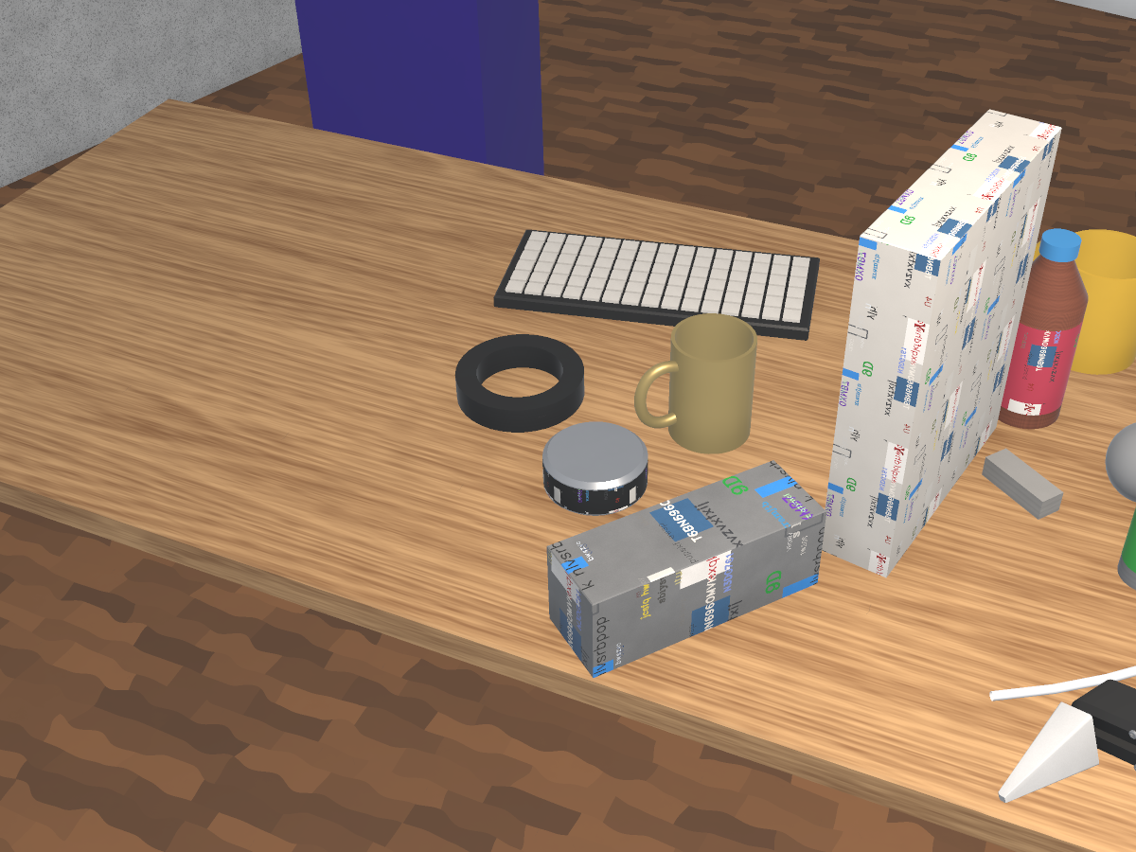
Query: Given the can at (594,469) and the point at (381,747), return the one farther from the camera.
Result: the point at (381,747)
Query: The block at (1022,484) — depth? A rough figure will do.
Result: 1.1 m
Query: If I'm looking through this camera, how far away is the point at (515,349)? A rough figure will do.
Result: 1.3 m
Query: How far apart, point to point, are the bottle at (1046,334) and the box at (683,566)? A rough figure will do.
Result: 0.4 m
